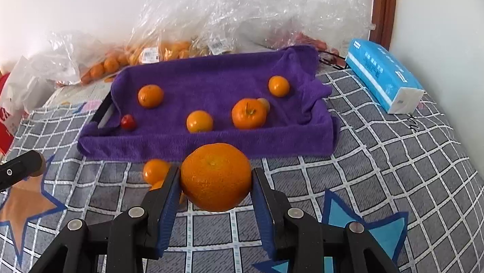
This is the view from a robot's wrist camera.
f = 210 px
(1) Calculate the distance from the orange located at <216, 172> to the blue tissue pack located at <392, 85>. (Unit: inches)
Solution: 11.9 in.
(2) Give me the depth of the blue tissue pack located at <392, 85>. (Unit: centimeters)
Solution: 22.7 cm.
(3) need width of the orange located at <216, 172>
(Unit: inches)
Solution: 1.5 in.
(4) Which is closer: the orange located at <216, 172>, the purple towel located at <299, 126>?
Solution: The orange.
